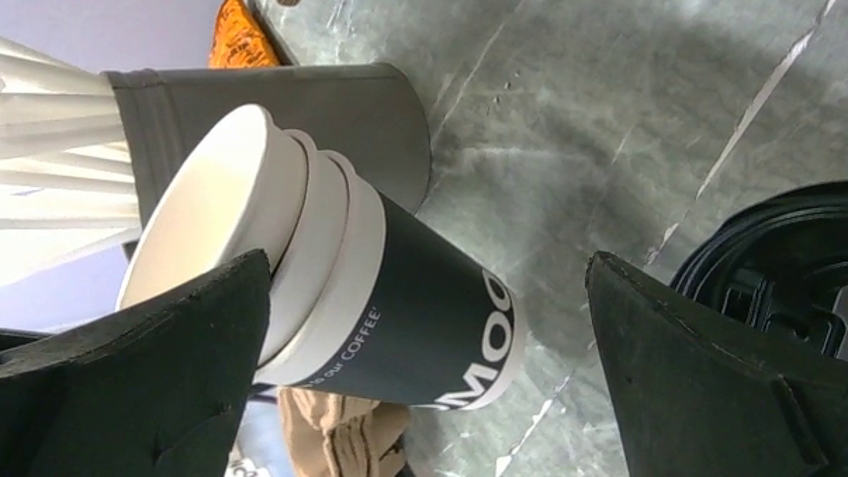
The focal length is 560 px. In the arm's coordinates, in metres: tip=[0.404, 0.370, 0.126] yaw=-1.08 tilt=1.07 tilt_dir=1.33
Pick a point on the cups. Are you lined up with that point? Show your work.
Cups: pixel (438, 315)
Spot straight below the gripper: (665, 199)
Gap right in the image ≈ -0.031 m
Gap up in the image ≈ -0.035 m
Image right, in the arm's axes = (cos(yaw), sin(yaw)) = (cos(-1.08), sin(-1.08)) = (0.471, -0.882)
Image up, in the arm's axes = (-sin(yaw), cos(yaw)) = (0.882, 0.471)
Move = gap right · image right + gap up · image up = -0.031 · (0.471, -0.882) + (-0.035) · (0.882, 0.471) = (-0.045, 0.011) m
Goal = tip + move = (0.404, 0.370) + (-0.045, 0.011) = (0.359, 0.381) m
Distance to move = √((-0.045)² + 0.011²) = 0.046 m
Lined up (within 0.02 m)? 0.046 ≥ 0.02, so no
